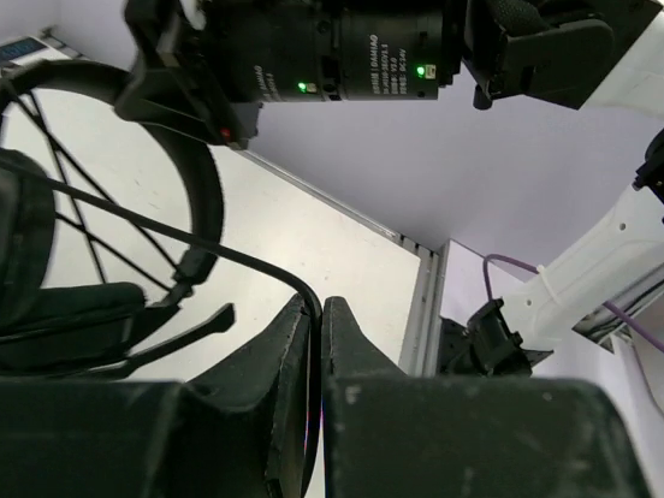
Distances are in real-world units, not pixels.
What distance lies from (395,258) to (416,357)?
17.4 cm

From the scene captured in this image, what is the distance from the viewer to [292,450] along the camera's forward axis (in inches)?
3.68

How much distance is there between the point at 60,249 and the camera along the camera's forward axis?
1.657 ft

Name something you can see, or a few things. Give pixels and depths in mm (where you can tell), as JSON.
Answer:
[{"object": "earcups", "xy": [6, 248], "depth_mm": 205}, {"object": "headband", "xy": [208, 188], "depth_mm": 323}, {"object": "thin black cord", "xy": [250, 261]}]

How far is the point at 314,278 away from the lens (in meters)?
0.639

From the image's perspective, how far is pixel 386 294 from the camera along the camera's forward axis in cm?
68.1

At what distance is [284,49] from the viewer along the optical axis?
22.3 centimetres

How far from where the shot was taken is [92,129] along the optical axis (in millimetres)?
643

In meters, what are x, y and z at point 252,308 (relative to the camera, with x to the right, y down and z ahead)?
(-0.095, 0.071, 0.562)

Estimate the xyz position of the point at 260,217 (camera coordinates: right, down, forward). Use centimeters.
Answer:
(-10.1, -4.5, 67.3)

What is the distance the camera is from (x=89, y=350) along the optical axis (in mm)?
257

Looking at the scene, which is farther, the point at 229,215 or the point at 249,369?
the point at 229,215

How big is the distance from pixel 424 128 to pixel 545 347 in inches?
14.70

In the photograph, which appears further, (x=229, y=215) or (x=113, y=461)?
(x=229, y=215)

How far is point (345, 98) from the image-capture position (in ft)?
0.797

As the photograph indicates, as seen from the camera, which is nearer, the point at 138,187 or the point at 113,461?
the point at 113,461

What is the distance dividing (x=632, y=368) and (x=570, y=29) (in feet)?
2.683

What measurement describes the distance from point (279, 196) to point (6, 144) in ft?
1.153
